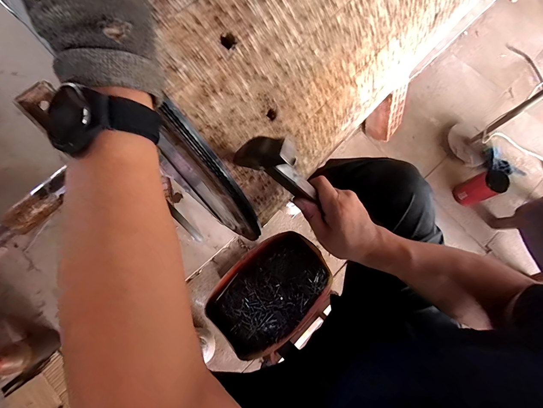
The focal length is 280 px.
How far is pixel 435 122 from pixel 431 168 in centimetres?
18.8

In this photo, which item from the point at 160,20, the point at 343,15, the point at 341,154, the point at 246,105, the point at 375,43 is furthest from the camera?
the point at 341,154

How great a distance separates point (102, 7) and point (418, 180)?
0.496 meters

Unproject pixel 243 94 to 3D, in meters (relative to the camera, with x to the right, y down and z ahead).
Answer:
(-0.032, -0.123, 0.316)

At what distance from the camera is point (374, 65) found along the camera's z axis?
17.38 inches

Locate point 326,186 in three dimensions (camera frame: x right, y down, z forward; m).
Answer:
(0.069, -0.022, 0.352)

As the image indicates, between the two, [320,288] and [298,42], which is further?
[320,288]

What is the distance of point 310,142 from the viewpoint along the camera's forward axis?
16.64 inches

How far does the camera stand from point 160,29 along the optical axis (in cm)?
26.7

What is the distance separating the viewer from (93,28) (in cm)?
19.5

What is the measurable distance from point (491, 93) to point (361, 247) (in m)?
1.182

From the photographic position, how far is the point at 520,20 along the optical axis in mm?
1229

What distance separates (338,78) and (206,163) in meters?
0.230

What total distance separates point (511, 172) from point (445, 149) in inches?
9.75

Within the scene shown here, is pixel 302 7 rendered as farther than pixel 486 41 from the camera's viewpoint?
No

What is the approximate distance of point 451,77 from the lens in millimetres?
1127

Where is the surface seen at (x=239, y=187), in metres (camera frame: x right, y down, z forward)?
(-0.041, -0.021, 0.361)

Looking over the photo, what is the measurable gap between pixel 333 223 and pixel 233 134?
165 mm

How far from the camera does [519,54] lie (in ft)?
3.832

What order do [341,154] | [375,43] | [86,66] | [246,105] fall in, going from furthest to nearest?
[341,154]
[375,43]
[246,105]
[86,66]

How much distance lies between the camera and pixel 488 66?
1.139 m

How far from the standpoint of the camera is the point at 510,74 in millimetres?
1123
